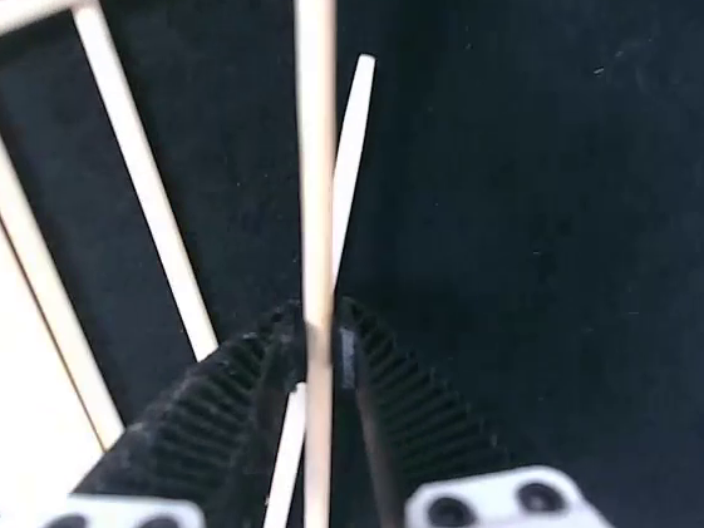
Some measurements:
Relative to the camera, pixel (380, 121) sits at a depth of 5.6 inches.
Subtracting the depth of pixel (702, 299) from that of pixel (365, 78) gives -1.6 inches.
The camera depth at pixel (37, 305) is 5.3 inches.
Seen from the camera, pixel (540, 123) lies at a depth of 6.1 inches.
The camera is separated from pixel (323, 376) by 5.4 inches.
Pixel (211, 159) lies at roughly 5.3 inches from the camera.
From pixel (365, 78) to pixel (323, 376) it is 2.9 inches.
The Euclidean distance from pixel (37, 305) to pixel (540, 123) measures 5.3 inches.
